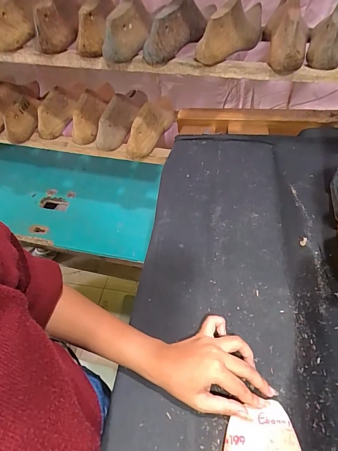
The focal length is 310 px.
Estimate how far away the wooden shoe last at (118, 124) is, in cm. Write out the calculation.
Edge pixels: (134, 89), (100, 150)
Real span ≈ 17.0 cm
Apparent span = √((134 − 100)² + (150 − 89)²) = 70 px
Depth = focal length × real span / apparent span = 310 × 17.0 / 70 = 75.3 cm
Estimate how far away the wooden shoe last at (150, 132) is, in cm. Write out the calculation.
Edge pixels: (168, 100), (126, 155)
Real span ≈ 16.1 cm
Apparent span = √((168 − 126)² + (155 − 100)²) = 69 px
Depth = focal length × real span / apparent span = 310 × 16.1 / 69 = 72.3 cm
